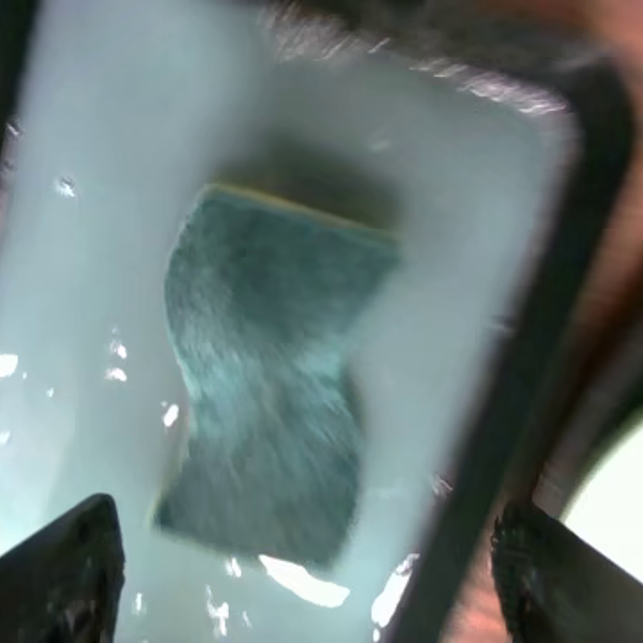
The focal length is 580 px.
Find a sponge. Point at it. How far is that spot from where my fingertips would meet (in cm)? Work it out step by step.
Where the fingertips would meet: pixel (301, 527), depth ~ 9.5 cm
Sponge: pixel (268, 392), depth ~ 18.1 cm
Ahead = object depth - fingertip depth = 18.1 - 9.5 = 8.6 cm
Right of the fingertips ~ -1.1 cm
Down from the fingertips ~ -1.2 cm
Total distance = sqrt(ahead**2 + right**2 + down**2) = sqrt(8.6**2 + (-1.1)**2 + (-1.2)**2) = 8.8 cm
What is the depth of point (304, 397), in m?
0.183
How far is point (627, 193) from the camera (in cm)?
19.7
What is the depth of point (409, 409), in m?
0.208
